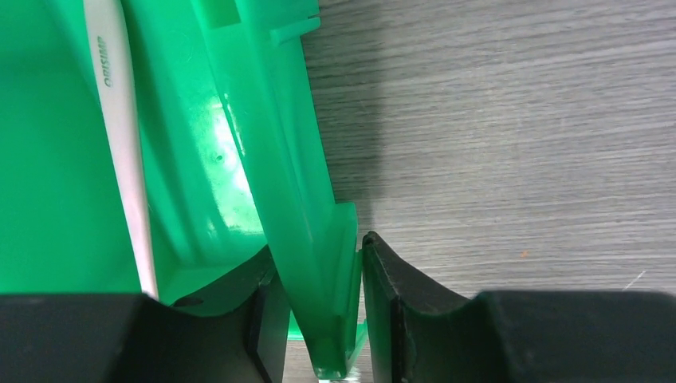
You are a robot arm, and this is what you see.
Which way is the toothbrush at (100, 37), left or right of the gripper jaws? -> Left
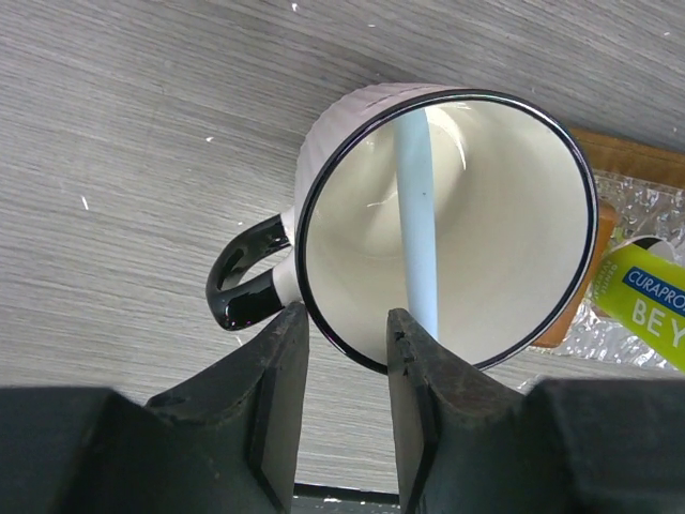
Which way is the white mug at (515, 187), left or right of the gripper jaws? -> Right
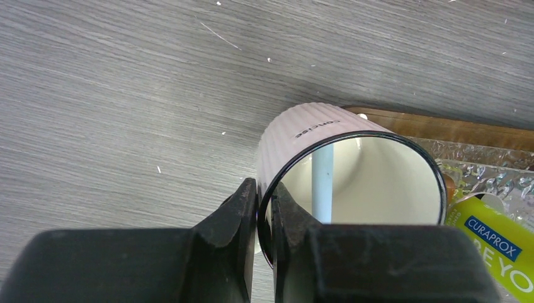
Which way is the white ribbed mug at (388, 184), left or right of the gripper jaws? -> Right
